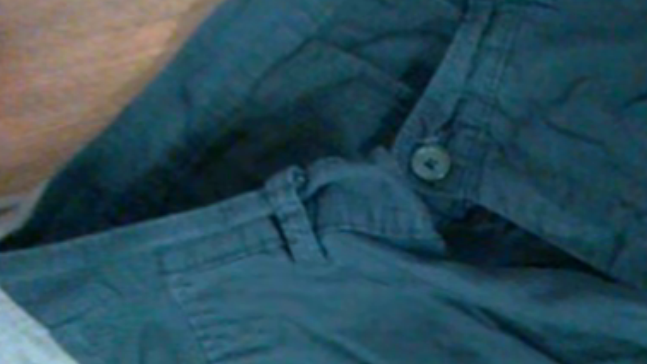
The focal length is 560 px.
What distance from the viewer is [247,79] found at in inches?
10.88

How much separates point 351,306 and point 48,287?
124 mm

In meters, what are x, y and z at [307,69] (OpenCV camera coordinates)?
(-0.007, -0.054, 0.277)

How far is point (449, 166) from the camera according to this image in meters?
0.25

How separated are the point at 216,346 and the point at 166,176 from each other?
81 millimetres

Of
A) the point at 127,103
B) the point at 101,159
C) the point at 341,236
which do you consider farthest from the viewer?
the point at 127,103

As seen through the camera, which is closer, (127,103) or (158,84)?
(158,84)

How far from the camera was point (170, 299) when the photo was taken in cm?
24.3

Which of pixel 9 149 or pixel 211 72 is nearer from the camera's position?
pixel 211 72

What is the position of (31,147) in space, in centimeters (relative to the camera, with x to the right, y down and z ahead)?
(-14.2, -1.6, 29.5)

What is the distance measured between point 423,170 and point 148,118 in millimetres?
128

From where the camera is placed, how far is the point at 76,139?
11.51 inches

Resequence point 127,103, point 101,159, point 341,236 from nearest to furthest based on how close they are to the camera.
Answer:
point 341,236, point 101,159, point 127,103

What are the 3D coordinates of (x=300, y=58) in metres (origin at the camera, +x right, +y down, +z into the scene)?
(-0.010, -0.059, 0.278)

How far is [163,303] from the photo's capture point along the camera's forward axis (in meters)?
0.24

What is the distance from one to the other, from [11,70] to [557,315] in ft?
0.95

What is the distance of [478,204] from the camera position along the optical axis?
0.25 metres

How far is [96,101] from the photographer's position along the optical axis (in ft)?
0.96

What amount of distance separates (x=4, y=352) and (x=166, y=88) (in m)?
0.13

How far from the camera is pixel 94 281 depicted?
0.777 feet

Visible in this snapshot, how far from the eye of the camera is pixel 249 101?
277 millimetres

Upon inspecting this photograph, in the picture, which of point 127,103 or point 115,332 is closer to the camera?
point 115,332

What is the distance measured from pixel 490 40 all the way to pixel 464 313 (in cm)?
13.0
